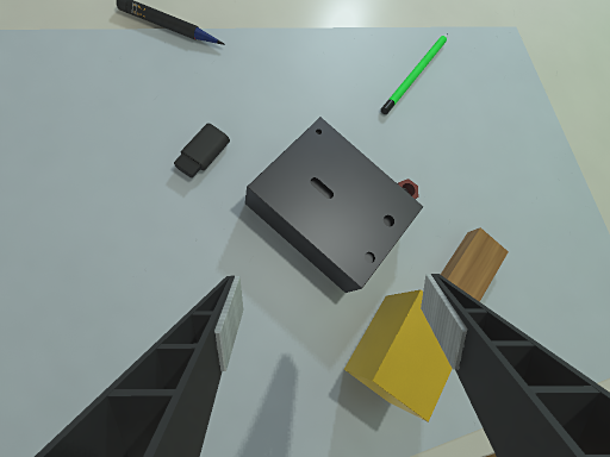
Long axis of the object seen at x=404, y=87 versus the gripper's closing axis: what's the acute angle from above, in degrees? About 53°
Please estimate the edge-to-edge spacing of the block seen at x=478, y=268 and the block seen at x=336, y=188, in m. About 0.056 m
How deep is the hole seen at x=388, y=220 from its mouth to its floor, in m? About 0.006 m
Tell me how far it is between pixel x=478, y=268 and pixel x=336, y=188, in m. About 0.142 m
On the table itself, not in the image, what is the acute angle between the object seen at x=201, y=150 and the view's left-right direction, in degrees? About 57°
